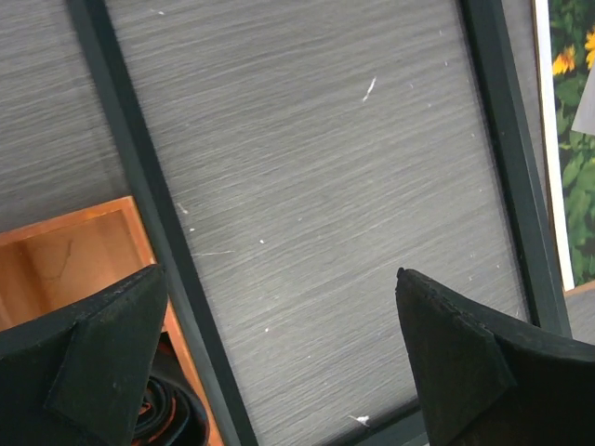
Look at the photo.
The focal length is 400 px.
Of point column 430, row 347 and point column 3, row 208, which one is farther from the camera?
Answer:
point column 3, row 208
Need depth of point column 91, row 308 from the camera.
Answer:
9.7 centimetres
Find the distance between point column 91, row 308 and point column 108, row 163.
Answer:
22.0 centimetres
